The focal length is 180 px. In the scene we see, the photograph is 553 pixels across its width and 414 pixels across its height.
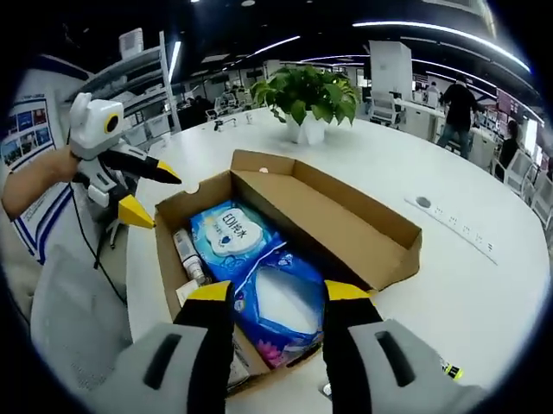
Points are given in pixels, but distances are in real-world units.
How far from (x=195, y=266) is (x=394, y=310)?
0.277 meters

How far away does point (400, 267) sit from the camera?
0.148 meters

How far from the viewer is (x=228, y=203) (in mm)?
333

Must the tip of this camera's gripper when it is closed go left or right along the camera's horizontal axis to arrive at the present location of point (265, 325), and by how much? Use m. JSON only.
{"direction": "left", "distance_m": 0.021}

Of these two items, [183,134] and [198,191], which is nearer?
[198,191]

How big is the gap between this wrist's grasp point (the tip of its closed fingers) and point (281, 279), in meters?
0.060

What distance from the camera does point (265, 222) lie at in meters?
0.254

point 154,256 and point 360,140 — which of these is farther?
point 360,140

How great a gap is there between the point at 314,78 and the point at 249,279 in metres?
0.559

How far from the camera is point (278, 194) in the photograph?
0.269 meters

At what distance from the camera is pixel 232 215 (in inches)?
11.53

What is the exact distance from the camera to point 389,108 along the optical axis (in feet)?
7.581

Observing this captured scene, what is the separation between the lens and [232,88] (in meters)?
5.501

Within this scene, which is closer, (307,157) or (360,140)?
(307,157)

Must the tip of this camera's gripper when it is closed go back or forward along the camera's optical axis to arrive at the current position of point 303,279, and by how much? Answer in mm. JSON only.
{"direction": "forward", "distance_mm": 44}

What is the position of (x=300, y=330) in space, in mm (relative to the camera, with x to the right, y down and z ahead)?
(20, 112, 131)

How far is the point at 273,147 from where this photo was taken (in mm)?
634

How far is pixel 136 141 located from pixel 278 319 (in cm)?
241.5

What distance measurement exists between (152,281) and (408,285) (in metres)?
0.401

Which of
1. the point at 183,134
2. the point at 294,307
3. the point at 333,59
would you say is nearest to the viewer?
the point at 294,307

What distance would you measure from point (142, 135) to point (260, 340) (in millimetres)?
2398

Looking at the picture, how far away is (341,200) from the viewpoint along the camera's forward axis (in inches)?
12.39

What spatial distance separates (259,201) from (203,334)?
0.675 ft

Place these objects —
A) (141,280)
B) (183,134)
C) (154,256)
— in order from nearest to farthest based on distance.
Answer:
(141,280) → (154,256) → (183,134)

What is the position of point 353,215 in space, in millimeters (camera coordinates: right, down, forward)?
(130, 19, 290)

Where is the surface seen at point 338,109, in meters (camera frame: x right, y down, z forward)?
(0.196, -0.305, 0.506)

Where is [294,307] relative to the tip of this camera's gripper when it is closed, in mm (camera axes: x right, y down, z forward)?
(5, 43, 25)
